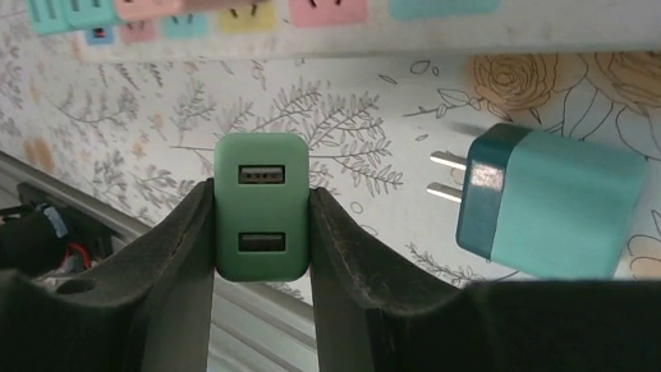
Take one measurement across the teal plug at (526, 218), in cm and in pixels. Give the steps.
Actual size ≈ 4.2 cm
Opposite edges: (515, 267), (547, 134)
Size in pixels = √((547 − 515)² + (267 − 134)²) = 137 px
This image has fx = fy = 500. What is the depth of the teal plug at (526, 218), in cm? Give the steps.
Depth = focal length × actual size ÷ size in pixels = 500 × 4.2 ÷ 137 = 15.3 cm
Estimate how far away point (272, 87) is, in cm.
24.6
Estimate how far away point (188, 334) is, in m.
0.089
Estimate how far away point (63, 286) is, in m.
0.075
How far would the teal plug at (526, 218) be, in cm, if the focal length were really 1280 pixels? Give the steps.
Depth = focal length × actual size ÷ size in pixels = 1280 × 4.2 ÷ 137 = 39.2 cm
